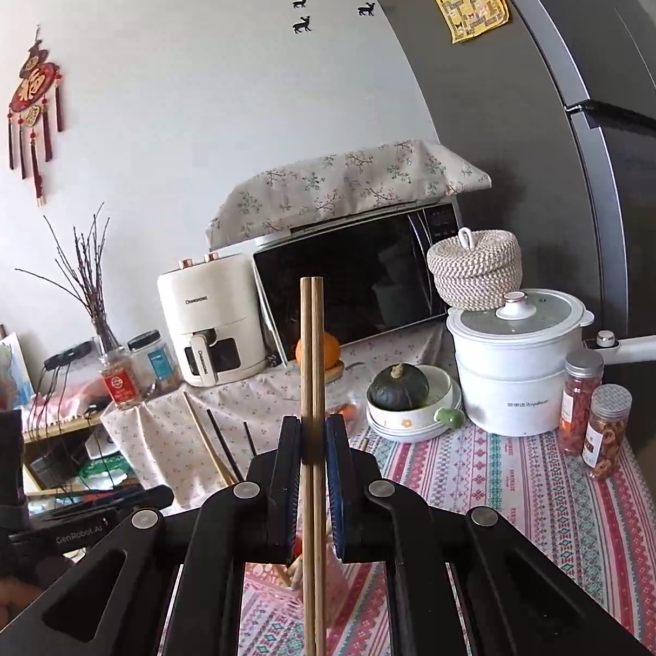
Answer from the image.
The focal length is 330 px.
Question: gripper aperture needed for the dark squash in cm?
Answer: about 10.0 centimetres

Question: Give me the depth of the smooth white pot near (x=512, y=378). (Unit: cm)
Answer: about 39.1 centimetres

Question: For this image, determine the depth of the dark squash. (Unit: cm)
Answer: about 51.5 centimetres

